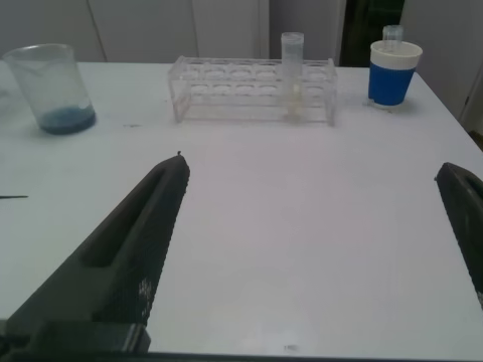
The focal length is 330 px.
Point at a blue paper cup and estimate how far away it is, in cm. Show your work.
Location: (393, 64)
Opposite edges: (392, 105), (396, 47)
Size in the image = sqrt((396 - 392)**2 + (105 - 47)**2) = 58 px
Real size ~ 9.0 cm
Distance = focal length * real size / size in the image = 330 * 9.0 / 58 = 51.2 cm
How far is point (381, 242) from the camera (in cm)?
31.8
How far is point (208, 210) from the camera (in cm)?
34.7
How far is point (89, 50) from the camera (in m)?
1.358
